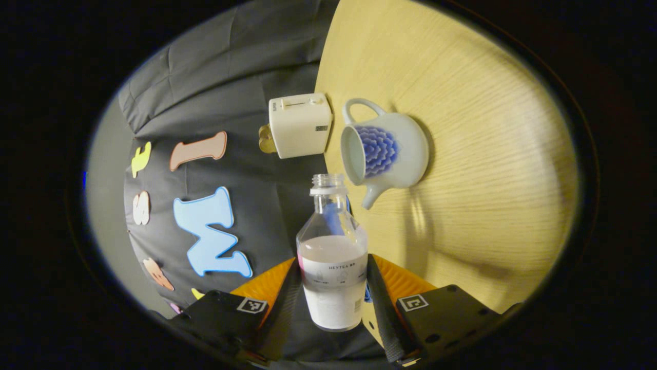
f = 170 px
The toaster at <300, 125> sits 14.0 inches from the camera.
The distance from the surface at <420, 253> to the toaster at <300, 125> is 14.4 inches.
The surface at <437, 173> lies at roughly 4.8 inches from the camera.
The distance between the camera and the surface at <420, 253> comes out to 6.1 inches.
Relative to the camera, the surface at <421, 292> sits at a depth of 2.6 inches.
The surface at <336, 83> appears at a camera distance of 11.6 inches.
